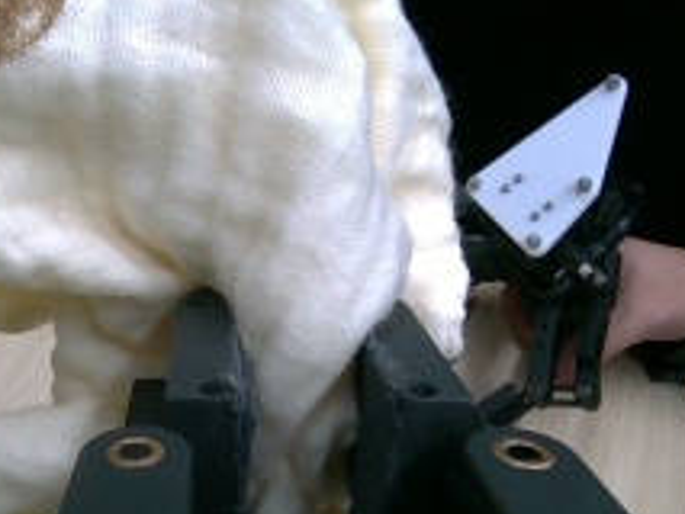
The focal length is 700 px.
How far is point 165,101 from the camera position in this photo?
8.5 cm

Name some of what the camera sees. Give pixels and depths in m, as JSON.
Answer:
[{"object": "cloth", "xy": [155, 187], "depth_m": 0.088}]

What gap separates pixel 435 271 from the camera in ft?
0.394

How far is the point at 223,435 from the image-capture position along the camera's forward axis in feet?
0.245

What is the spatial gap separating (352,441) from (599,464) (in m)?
0.346

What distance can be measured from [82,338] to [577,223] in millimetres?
287

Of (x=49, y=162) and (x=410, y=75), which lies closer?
(x=49, y=162)

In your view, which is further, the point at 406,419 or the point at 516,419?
the point at 516,419

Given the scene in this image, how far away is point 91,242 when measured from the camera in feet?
0.300

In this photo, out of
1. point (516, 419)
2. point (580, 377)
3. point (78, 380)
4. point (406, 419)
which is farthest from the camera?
point (516, 419)

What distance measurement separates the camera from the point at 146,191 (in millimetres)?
89

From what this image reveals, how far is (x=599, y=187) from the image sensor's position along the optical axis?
0.341 m

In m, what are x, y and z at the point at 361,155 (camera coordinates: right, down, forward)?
(0.002, -0.013, 0.090)

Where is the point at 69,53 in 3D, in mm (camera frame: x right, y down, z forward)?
(-33, -25, 82)

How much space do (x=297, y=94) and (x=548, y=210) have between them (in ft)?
0.909

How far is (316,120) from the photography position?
8.6 cm

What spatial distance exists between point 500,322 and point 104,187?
39.9 cm

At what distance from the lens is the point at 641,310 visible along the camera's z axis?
15.94 inches
